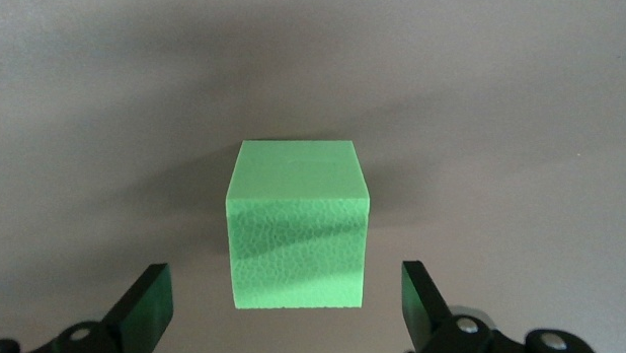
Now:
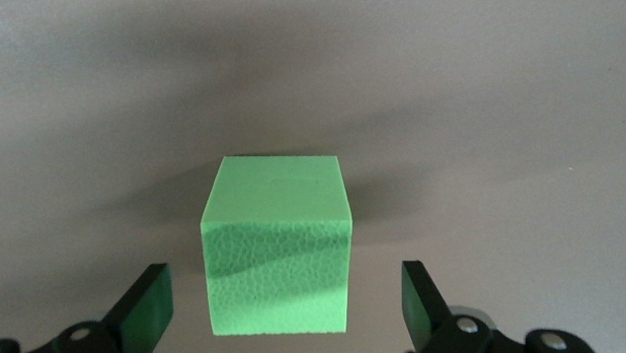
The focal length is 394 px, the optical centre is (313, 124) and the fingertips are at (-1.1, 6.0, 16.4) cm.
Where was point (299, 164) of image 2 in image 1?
[316, 148]
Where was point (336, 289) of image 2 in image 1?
[353, 265]
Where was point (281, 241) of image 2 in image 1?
[301, 218]
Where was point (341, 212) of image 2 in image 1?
[359, 191]
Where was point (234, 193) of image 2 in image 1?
[254, 174]
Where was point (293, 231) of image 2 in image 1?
[313, 208]
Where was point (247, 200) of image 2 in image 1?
[268, 180]
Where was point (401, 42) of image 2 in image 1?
[415, 29]
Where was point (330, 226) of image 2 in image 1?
[349, 204]
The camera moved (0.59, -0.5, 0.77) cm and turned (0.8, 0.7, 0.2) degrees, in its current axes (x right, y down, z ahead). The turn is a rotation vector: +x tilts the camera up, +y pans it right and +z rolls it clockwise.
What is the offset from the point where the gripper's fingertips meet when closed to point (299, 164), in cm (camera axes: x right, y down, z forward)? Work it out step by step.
In image 1: (316, 148)
Lens distortion: small
With the camera's turn undone = (316, 148) rotated by (-0.8, -0.7, -0.2) degrees = (311, 154)
Parallax in x = 311 - 299 = 12 px
Pixels from centre = 311 - 313 = -2 px
Depth = (focal length · move right - pixels from centre · move ahead) / parallax = (394 · 0.59 - (-2) · 0.77) / 12 = (232.46 - (-1.54)) / 12 = 234 / 12 = 19.5 cm
Right of the camera = (x - centre x) · depth / focal length = (299 - 313) · 19.5 / 394 = -0.7 cm
Down from the camera = (y - centre y) · depth / focal length = (164 - 124) · 19.5 / 394 = 2.0 cm
Offset = (right, down, depth) - fingertips = (-0.7, 2.0, 19.5) - (-1.1, 6.0, 16.4) = (0.4, -4.0, 3.1) cm
Would the fingertips close on that exact spot? no
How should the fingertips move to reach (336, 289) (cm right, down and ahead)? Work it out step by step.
In image 1: (353, 265)
Lens distortion: small
With the camera's turn undone = (353, 265) rotated by (-0.8, -0.7, -0.2) degrees = (349, 271)
Parallax in y = 271 - 289 = -18 px
Pixels from centre = 271 - 124 = 147 px
Depth = (focal length · move down - pixels from centre · move ahead) / parallax = (394 · (-0.5) - 147 · 0.77) / (-18) = (-197 - 113.19) / (-18) = -310.19 / (-18) = 17.2 cm
Right of the camera = (x - centre x) · depth / focal length = (336 - 313) · 17.2 / 394 = 1.0 cm
Down from the camera = (y - centre y) · depth / focal length = (289 - 124) · 17.2 / 394 = 7.2 cm
Offset = (right, down, depth) - fingertips = (1.0, 7.2, 17.2) - (-1.1, 6.0, 16.4) = (2.1, 1.2, 0.8) cm
Would the fingertips close on that exact spot? maybe
